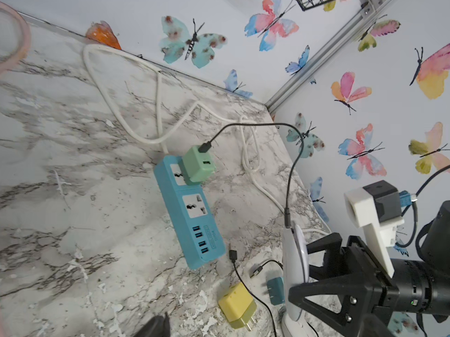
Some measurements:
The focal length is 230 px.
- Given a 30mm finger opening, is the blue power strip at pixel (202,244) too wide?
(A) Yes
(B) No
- A
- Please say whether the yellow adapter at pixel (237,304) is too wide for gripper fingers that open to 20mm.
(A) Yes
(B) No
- A
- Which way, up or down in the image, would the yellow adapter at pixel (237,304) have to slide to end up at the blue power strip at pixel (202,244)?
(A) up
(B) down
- A
